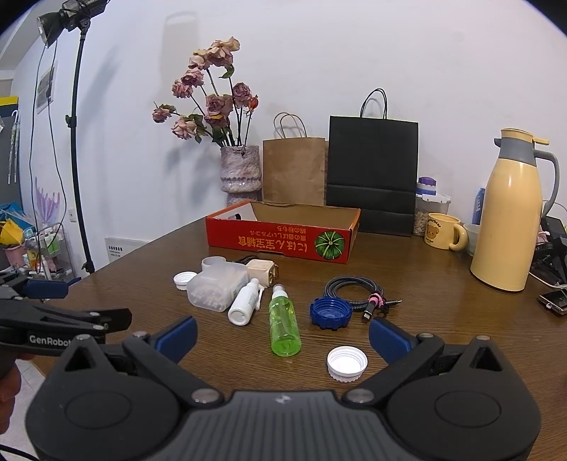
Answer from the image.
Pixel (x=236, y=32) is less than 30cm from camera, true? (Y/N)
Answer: N.
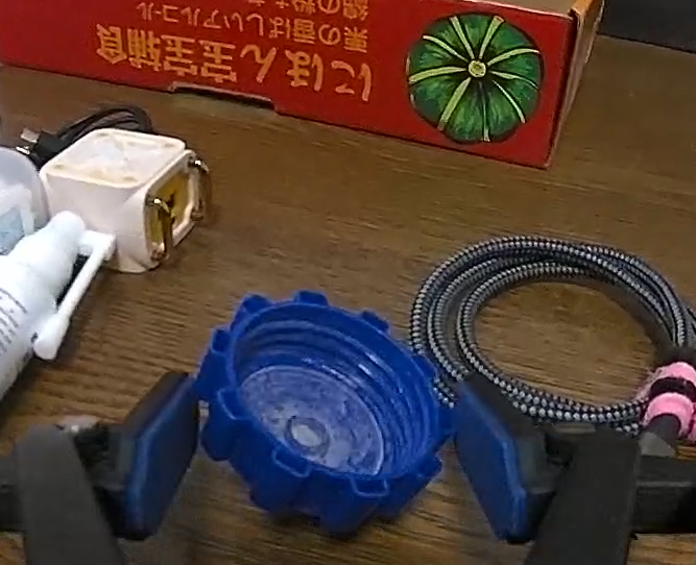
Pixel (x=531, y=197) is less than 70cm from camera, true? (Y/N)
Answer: Y.
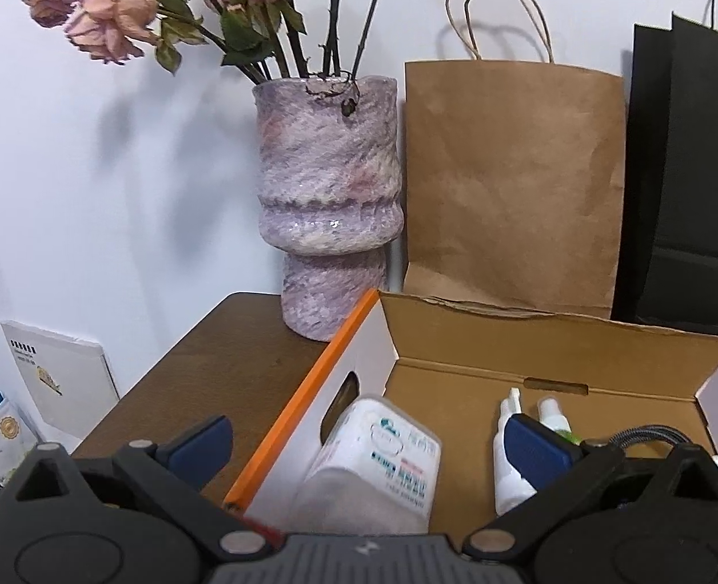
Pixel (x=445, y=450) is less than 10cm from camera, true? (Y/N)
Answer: N.
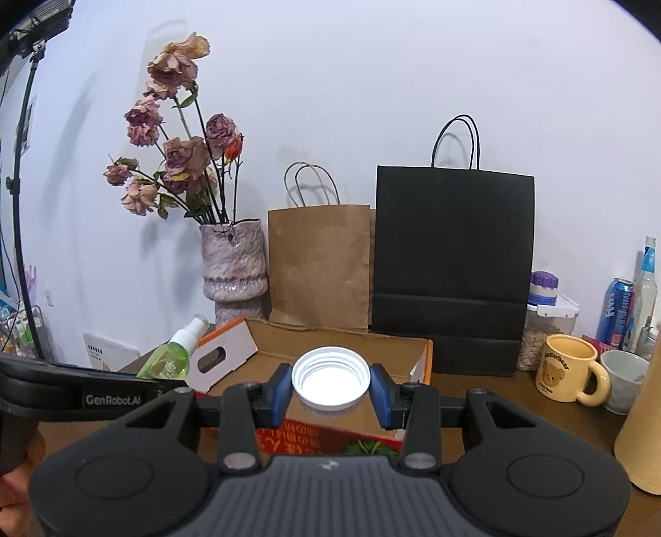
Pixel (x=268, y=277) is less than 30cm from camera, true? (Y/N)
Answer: N.
